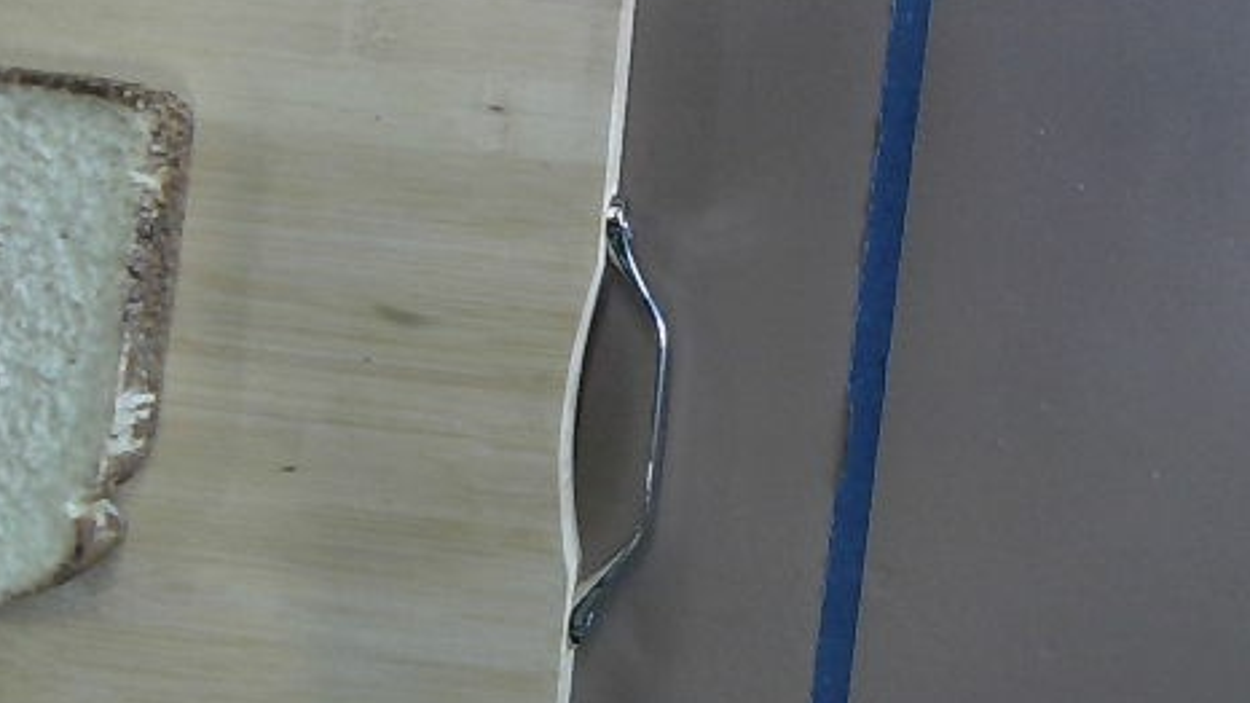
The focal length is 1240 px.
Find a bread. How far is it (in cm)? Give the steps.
Position in the image: (28, 326)
Edges: (68, 76), (68, 575)
Size in pixels = 575 - 76 = 499 px
Actual size ~ 12.9 cm
Depth = focal length * actual size / size in pixels = 1240 * 12.9 / 499 = 32.1 cm
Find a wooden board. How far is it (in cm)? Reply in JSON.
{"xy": [379, 178], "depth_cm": 31.9}
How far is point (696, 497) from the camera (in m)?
0.336
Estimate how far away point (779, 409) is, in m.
0.334
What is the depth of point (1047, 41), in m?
0.327
